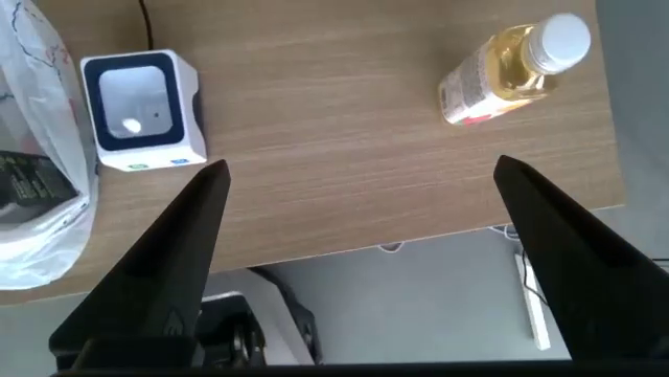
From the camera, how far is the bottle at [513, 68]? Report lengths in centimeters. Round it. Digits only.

28

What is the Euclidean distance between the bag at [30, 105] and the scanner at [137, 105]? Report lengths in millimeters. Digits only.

92

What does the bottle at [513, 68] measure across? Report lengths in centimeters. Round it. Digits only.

7

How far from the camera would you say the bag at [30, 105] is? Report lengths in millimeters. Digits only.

319

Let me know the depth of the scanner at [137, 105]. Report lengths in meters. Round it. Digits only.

0.34

